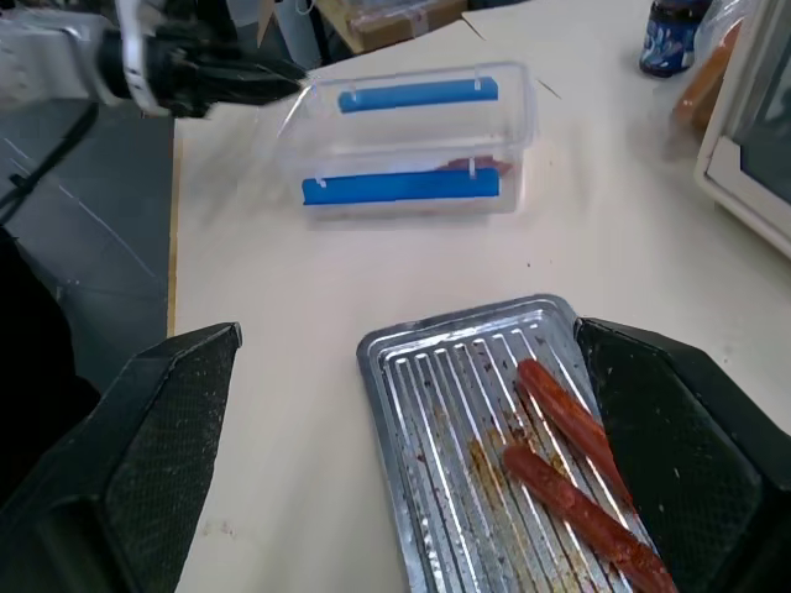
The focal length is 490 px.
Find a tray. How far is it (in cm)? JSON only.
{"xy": [438, 373], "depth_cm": 28.8}
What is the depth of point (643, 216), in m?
0.348
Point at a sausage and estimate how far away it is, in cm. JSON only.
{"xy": [611, 540], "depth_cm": 20.8}
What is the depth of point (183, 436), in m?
0.073
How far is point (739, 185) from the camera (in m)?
0.298
